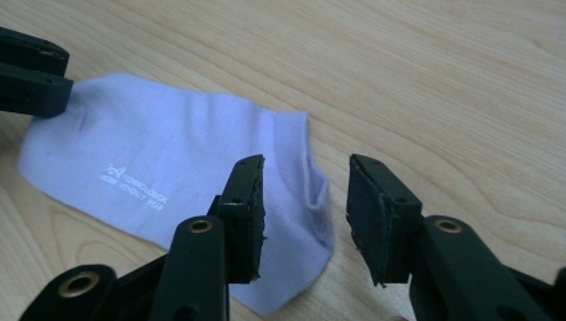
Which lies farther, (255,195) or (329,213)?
(329,213)

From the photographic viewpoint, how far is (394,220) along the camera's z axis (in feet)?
0.23

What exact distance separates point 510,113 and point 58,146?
0.23m

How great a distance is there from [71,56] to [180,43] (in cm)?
8.2

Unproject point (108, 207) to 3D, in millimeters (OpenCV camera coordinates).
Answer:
(-83, 23, 139)

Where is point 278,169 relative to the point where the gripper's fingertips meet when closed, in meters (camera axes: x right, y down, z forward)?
(-0.011, -0.002, 0.025)

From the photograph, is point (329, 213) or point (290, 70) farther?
point (290, 70)

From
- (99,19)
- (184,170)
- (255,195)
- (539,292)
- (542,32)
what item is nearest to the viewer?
(539,292)

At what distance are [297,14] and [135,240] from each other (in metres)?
0.17

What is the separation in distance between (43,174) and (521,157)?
23.2 cm

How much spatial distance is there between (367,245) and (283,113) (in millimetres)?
89

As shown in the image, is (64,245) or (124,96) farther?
(124,96)

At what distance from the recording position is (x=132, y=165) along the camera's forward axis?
14.9 centimetres

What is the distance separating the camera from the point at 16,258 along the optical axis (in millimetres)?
136

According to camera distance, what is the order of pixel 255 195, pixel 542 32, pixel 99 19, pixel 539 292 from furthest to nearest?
pixel 99 19 > pixel 542 32 > pixel 255 195 > pixel 539 292

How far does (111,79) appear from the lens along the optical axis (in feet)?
0.56

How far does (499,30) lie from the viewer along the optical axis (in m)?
0.17

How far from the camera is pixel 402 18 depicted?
0.18 meters

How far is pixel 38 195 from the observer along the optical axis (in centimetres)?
15.2

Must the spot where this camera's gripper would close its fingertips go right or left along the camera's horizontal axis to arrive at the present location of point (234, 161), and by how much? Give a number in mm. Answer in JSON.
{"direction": "left", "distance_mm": 32}

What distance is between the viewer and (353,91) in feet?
0.53

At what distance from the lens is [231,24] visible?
0.663 ft

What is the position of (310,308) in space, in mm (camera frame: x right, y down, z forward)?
(11, 57, 112)

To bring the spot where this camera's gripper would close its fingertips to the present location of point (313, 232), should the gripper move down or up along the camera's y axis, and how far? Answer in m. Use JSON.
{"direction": "down", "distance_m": 0.024}

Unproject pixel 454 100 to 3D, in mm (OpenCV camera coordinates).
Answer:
(89, -31, 150)

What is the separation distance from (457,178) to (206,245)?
0.383 feet

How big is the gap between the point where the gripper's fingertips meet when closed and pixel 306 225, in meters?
0.02
